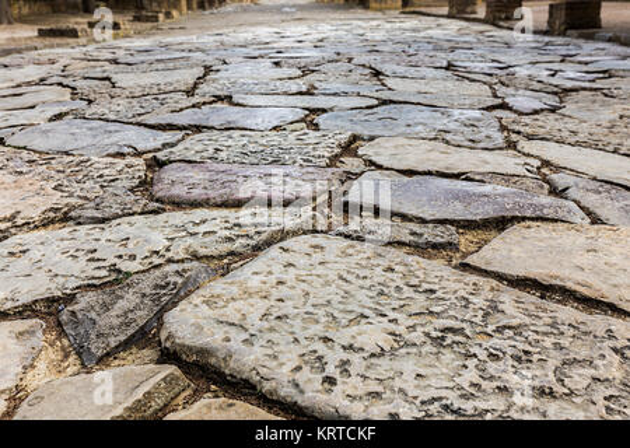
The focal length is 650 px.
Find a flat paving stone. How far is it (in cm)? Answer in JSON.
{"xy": [458, 200], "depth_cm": 191.4}
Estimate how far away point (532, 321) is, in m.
1.39
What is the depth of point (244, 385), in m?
1.25
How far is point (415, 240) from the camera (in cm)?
171.0
